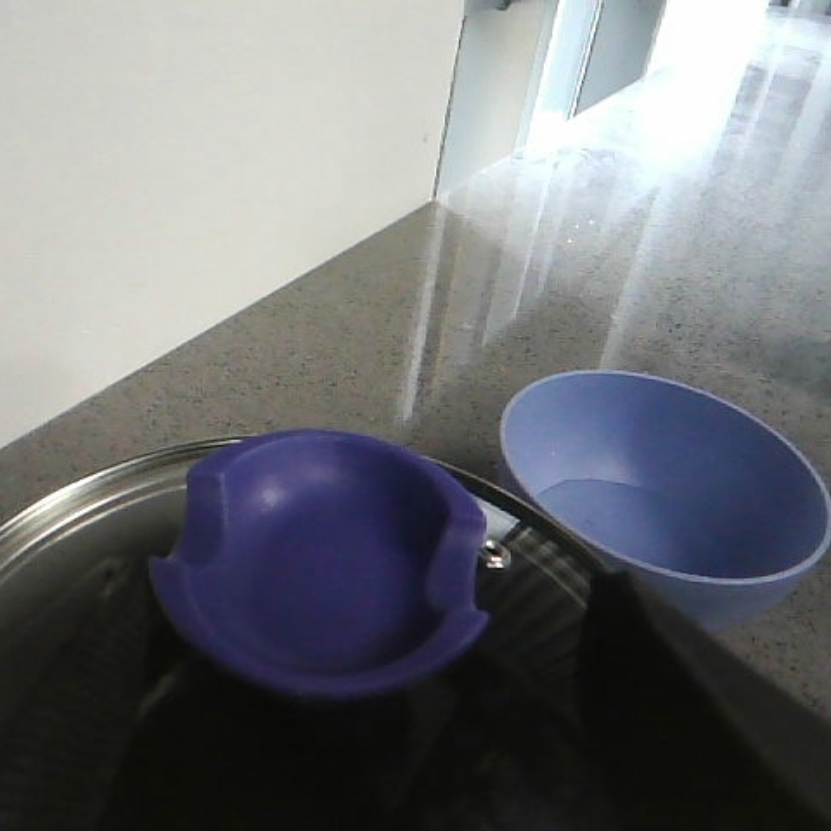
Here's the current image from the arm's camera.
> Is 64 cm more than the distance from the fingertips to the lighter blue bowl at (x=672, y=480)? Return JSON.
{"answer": true}
